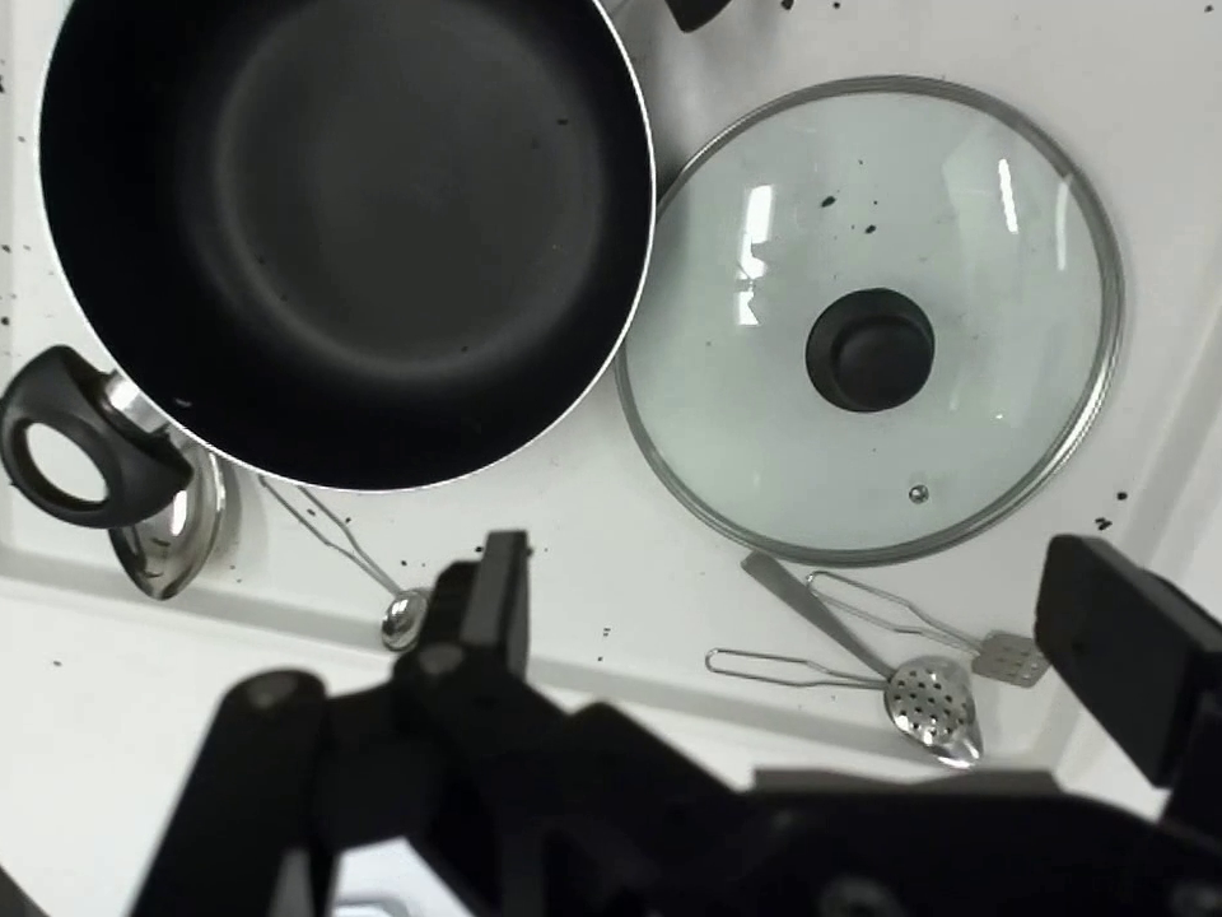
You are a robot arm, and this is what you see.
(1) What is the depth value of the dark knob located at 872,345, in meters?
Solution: I'd estimate 0.441 m.
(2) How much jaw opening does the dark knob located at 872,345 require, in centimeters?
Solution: About 5.9 cm.
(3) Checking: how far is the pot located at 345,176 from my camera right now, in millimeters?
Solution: About 475 mm.
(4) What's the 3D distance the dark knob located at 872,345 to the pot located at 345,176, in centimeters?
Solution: My estimate is 27.6 cm.
